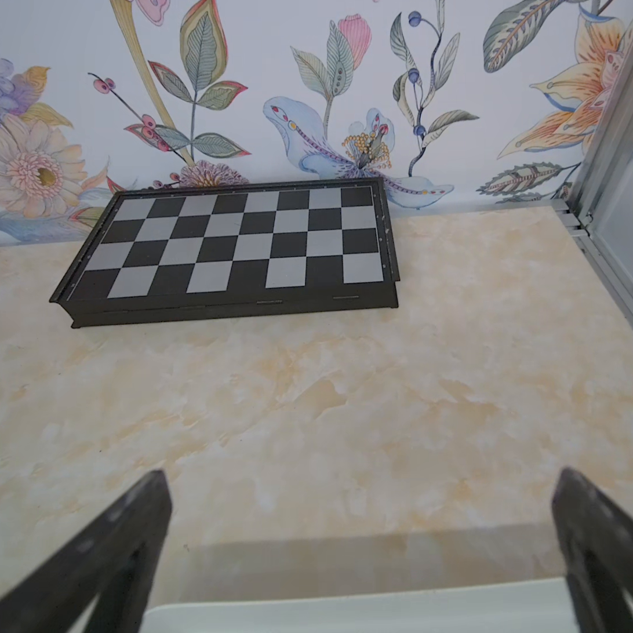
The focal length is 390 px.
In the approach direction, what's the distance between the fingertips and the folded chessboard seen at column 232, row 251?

11.7 in

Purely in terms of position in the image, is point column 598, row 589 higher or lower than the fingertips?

lower

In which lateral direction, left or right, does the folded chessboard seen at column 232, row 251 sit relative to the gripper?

left

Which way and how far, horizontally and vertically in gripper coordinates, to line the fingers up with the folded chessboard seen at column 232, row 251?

left: 5.2 in and down: 2.6 in

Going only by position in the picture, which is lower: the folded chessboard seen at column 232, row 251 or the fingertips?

the fingertips

